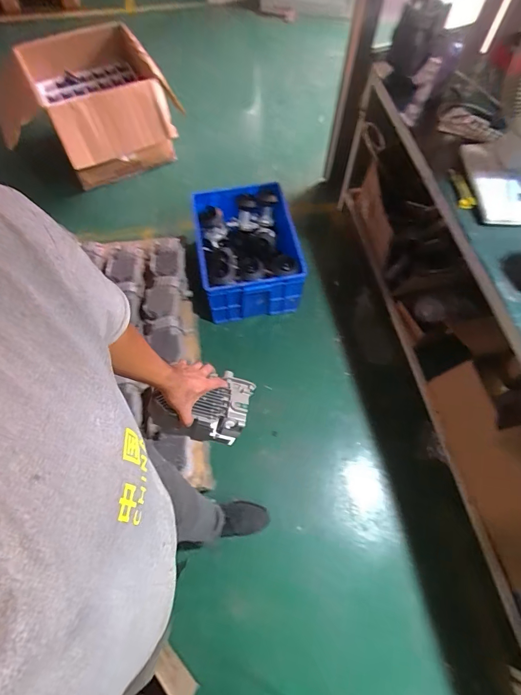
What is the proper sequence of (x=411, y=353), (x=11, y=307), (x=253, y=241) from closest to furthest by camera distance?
(x=11, y=307) < (x=411, y=353) < (x=253, y=241)

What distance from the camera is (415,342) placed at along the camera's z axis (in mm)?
1594

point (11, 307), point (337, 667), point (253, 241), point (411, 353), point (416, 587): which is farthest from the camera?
point (253, 241)

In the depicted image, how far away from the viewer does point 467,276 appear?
1393 mm

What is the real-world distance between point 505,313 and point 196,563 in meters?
1.262

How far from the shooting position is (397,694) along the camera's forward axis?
3.751 feet

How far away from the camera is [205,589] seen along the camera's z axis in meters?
1.279

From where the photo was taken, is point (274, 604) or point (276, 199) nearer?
point (274, 604)

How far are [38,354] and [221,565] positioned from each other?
1.346 meters

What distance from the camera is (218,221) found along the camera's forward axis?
1.718 m

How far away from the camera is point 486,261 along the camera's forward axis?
3.405 ft

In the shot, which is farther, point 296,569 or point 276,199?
point 276,199

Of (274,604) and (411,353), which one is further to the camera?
(411,353)

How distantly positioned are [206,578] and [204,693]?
0.301 meters

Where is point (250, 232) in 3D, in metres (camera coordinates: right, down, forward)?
(-0.046, -0.533, 1.746)

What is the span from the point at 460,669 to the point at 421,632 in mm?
231

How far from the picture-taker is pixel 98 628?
0.243 m

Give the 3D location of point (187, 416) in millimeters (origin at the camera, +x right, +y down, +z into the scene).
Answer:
(-143, 137, 745)

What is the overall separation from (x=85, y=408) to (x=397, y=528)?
55.34 inches

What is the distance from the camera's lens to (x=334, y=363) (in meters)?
1.677

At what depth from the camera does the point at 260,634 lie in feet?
3.921

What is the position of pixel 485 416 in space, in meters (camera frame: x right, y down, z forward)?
(0.746, 0.228, 1.252)

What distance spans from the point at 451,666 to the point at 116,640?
151.2cm
